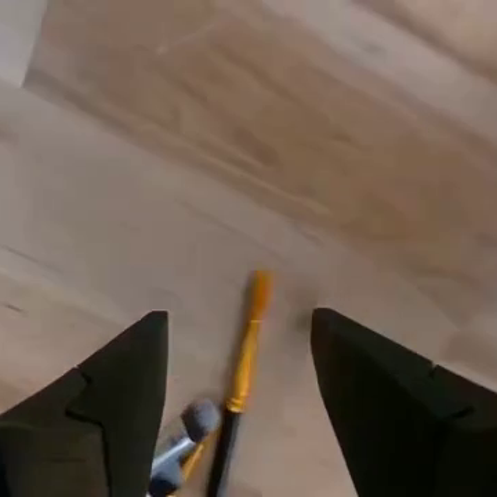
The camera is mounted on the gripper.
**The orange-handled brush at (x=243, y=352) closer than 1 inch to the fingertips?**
Yes.

